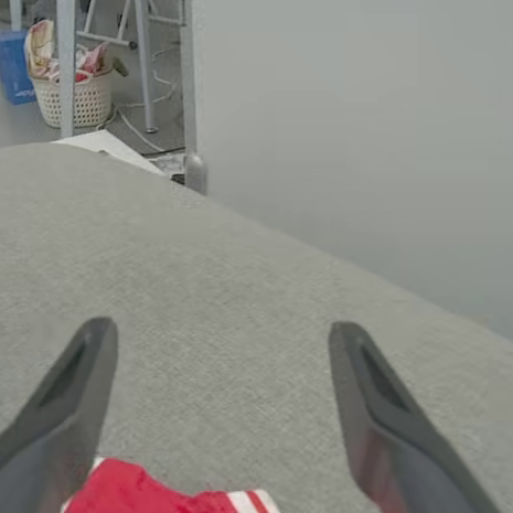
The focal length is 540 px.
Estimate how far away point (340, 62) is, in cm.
56.3
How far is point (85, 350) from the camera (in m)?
0.096
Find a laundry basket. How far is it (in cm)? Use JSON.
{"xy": [89, 91], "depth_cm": 147.9}
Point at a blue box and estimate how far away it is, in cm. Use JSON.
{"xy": [15, 85], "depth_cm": 172.8}
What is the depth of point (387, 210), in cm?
59.5
